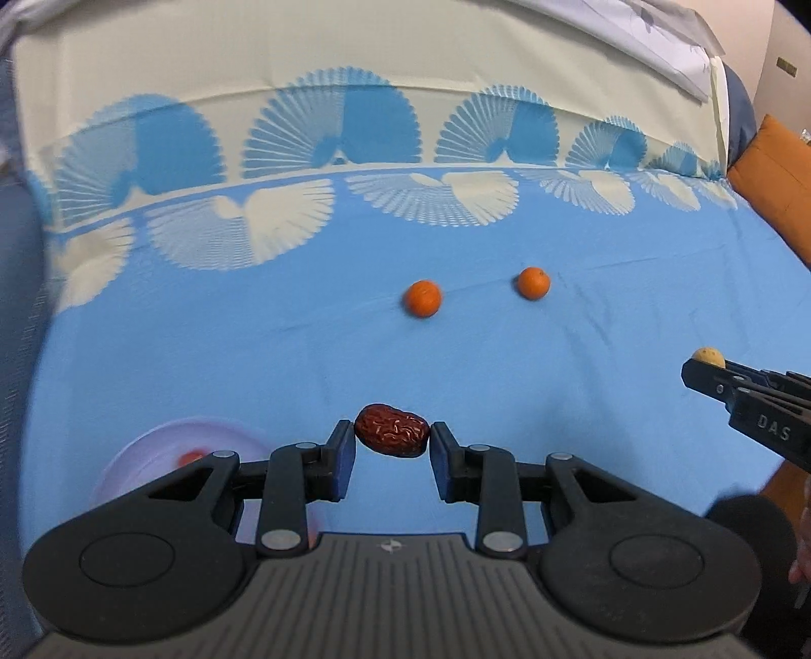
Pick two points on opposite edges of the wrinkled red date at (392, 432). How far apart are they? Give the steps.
Physical size ≈ 2.9 cm
Edge pixels: (355, 420), (427, 443)
Size in pixels = √((427 − 355)² + (443 − 420)²) = 76 px
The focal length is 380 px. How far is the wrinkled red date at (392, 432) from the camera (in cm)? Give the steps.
Depth = focal length × physical size ÷ size in pixels = 380 × 2.9 ÷ 76 = 14.5 cm
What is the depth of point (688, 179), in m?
0.73
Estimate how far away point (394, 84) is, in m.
0.47
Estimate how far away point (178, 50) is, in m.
0.32
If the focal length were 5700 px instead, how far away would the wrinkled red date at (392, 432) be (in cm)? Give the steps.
Depth = focal length × physical size ÷ size in pixels = 5700 × 2.9 ÷ 76 = 217.5 cm
